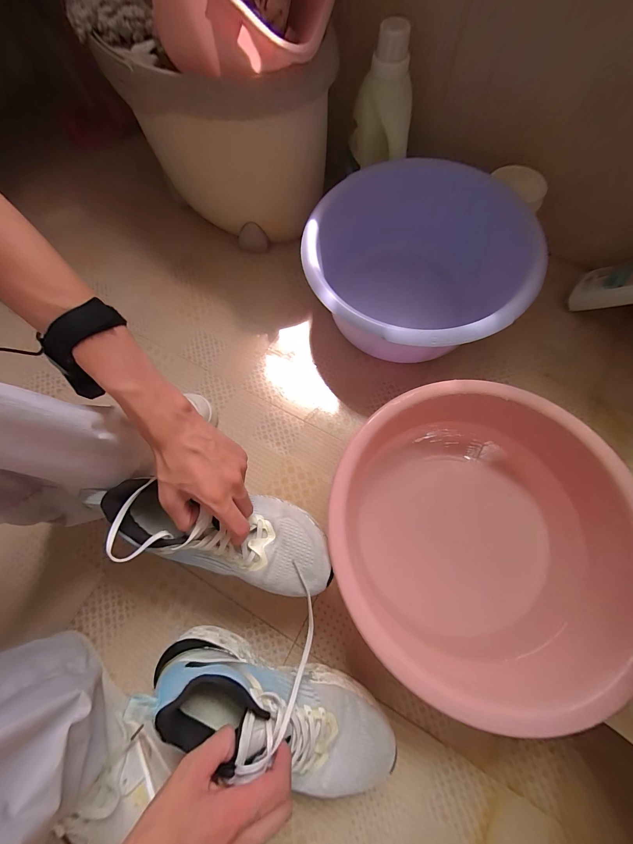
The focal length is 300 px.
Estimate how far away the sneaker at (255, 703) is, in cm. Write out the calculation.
Edges: (153, 680), (394, 767)
True size parallel to the image plane ≈ 27.7 cm
Size in pixels = √((394 − 153)² + (767 − 680)²) = 256 px
Depth = focal length × true size / size in pixels = 300 × 27.7 / 256 = 32.5 cm
